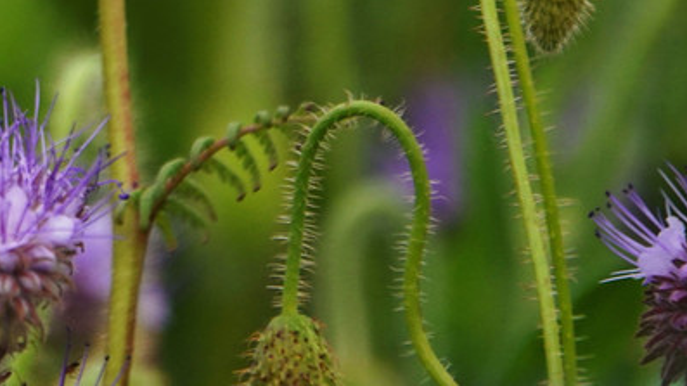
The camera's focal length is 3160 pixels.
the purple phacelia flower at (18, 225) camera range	33.1 cm
